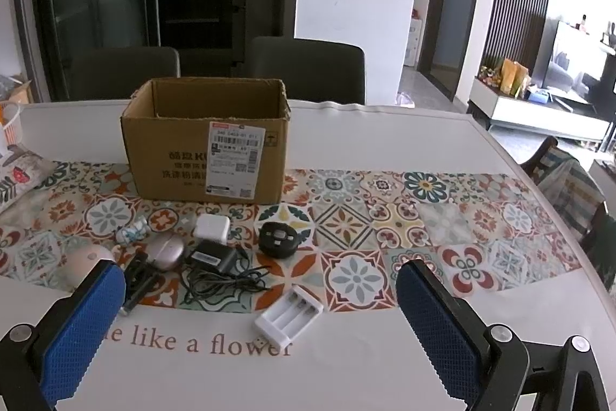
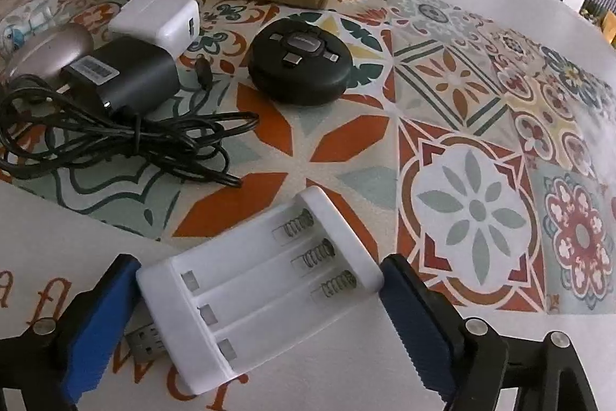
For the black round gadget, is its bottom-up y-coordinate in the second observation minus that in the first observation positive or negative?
Positive.
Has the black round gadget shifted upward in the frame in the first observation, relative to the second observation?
No.
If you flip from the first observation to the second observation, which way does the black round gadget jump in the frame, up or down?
Up.
